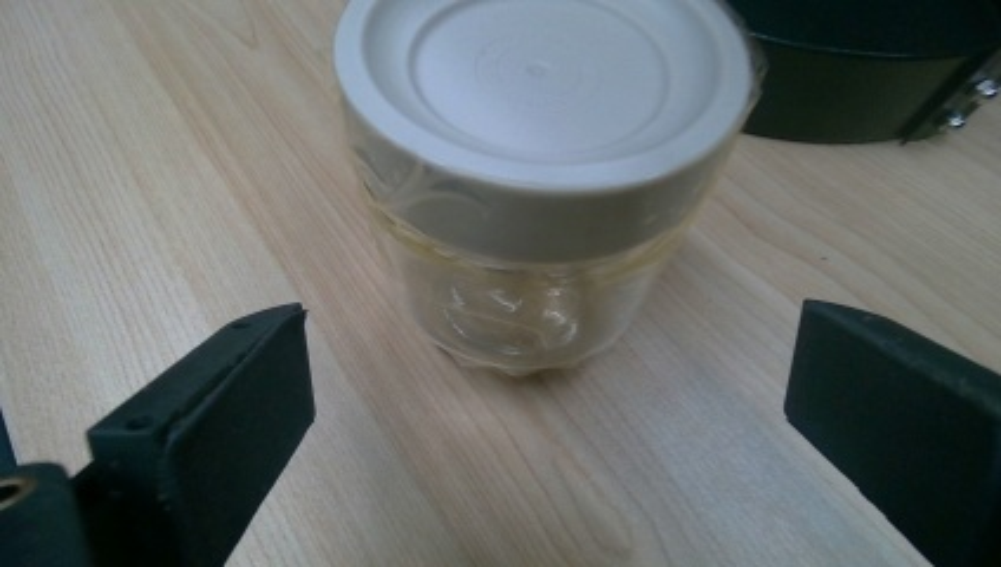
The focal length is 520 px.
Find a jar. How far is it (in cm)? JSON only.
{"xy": [537, 192], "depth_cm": 7.9}
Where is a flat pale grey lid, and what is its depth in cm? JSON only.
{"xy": [544, 88], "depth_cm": 9.8}
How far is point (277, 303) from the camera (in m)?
0.165
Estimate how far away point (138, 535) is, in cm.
5.6
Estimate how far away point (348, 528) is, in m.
0.133
